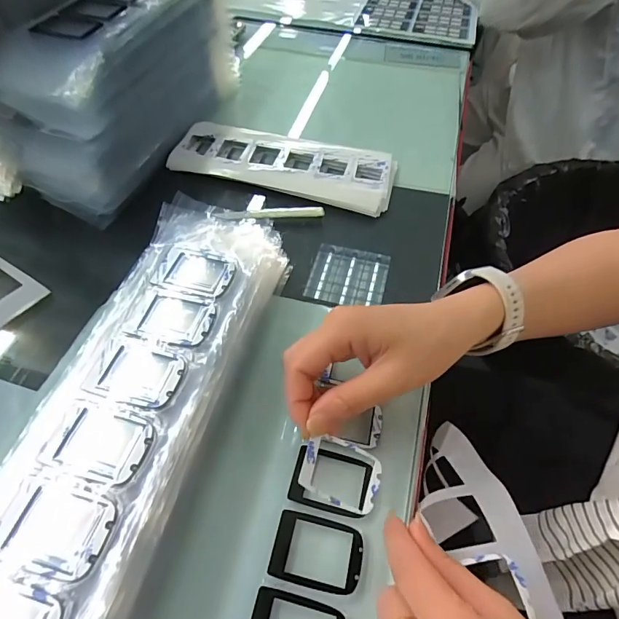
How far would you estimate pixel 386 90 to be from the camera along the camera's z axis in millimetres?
633

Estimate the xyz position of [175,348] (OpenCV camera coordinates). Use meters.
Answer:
(-0.081, 0.023, 0.256)

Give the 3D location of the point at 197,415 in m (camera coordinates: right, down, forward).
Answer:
(-0.063, 0.060, 0.239)

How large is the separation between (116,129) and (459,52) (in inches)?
21.96

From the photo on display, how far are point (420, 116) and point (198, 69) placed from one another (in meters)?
0.349

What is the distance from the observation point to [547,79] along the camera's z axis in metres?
0.926

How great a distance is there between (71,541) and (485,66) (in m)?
1.257

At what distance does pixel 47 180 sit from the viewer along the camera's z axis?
1.256 feet

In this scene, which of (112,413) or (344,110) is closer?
(112,413)

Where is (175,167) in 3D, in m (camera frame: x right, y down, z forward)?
(-0.144, -0.152, 0.454)

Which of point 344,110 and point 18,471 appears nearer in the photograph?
point 18,471

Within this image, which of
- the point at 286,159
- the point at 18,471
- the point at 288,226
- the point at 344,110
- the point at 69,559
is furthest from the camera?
the point at 344,110

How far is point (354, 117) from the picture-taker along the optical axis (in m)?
0.656

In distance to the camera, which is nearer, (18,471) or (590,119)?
(18,471)

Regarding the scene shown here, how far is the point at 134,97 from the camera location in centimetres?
40.7

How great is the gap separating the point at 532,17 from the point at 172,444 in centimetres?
90.4

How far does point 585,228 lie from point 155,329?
0.984m

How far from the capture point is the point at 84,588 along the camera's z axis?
0.184m

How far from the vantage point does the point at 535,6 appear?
730 millimetres

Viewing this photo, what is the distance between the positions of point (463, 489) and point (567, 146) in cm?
103.4

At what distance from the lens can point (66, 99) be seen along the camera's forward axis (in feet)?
1.088

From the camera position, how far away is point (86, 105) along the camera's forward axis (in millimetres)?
341

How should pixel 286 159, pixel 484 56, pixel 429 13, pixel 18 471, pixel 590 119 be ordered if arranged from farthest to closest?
pixel 484 56 → pixel 590 119 → pixel 429 13 → pixel 286 159 → pixel 18 471
